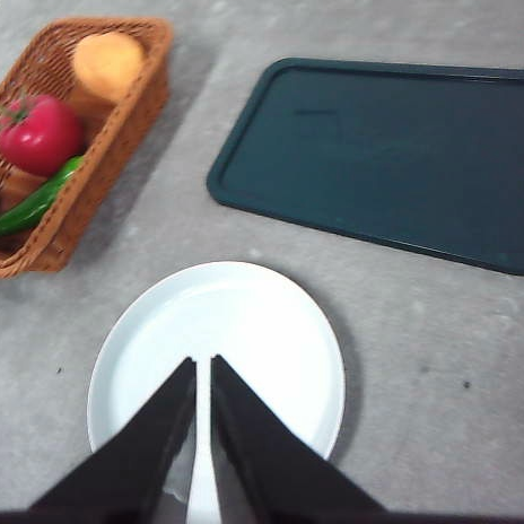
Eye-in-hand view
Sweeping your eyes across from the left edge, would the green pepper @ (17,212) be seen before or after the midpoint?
before

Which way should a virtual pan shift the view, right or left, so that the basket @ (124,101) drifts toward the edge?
right

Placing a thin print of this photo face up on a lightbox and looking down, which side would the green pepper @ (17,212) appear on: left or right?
left

